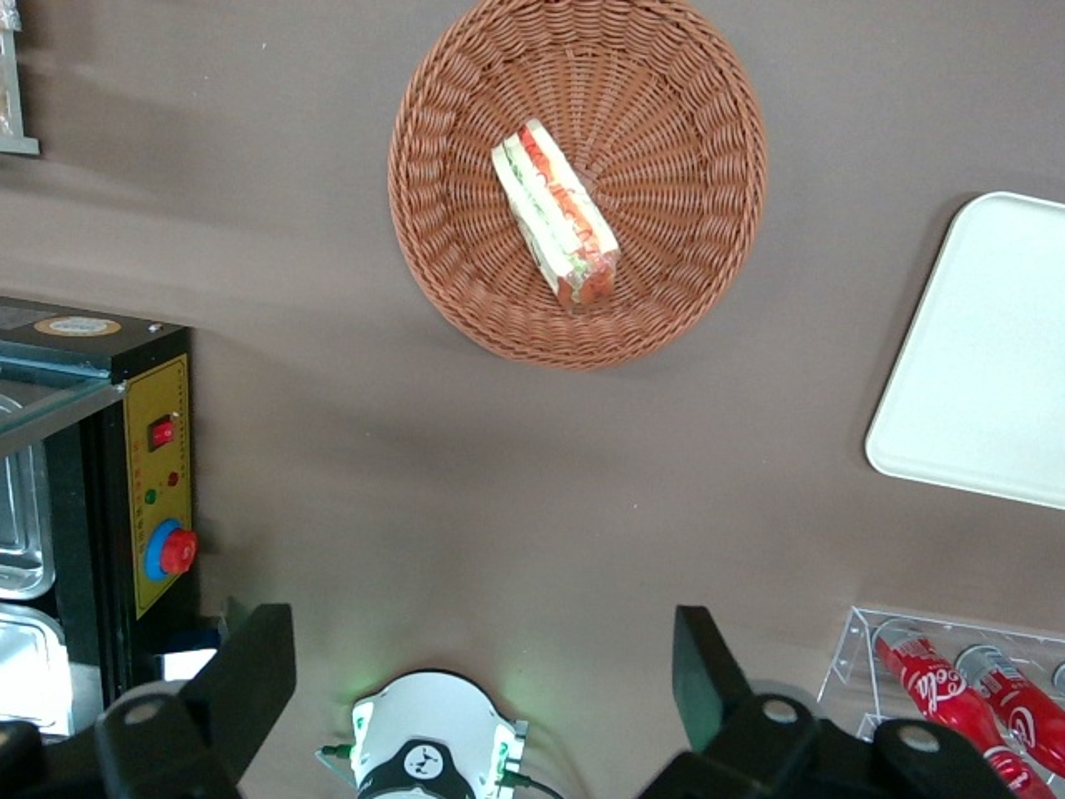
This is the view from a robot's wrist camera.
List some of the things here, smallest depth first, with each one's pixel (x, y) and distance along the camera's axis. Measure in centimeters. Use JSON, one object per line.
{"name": "wrapped sandwich", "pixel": [571, 243], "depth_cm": 45.1}
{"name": "round wicker basket", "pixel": [651, 105], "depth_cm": 52.3}
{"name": "black and yellow machine", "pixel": [99, 543], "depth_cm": 53.5}
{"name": "silver metal tray", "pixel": [27, 568], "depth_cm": 56.6}
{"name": "red soda bottle", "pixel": [1035, 719], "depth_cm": 57.3}
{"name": "red soda bottle", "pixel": [939, 691], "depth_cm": 58.4}
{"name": "white tray", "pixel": [974, 400], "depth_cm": 60.0}
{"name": "clear plastic bin", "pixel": [857, 693], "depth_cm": 71.5}

